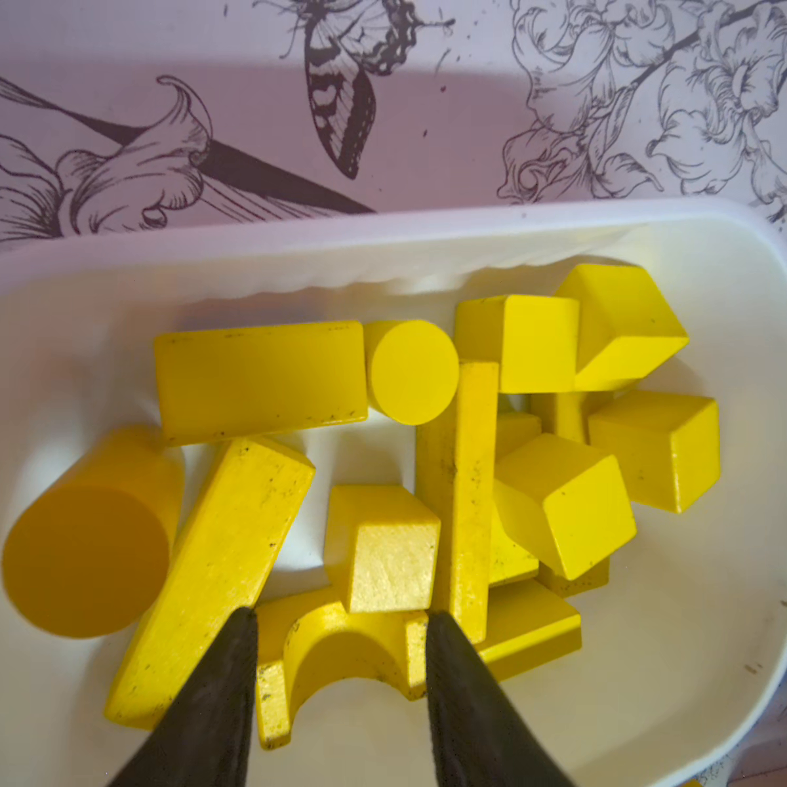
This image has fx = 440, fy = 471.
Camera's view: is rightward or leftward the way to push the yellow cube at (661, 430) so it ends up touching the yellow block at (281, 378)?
leftward
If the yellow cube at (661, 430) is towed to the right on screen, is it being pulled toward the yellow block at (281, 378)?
no
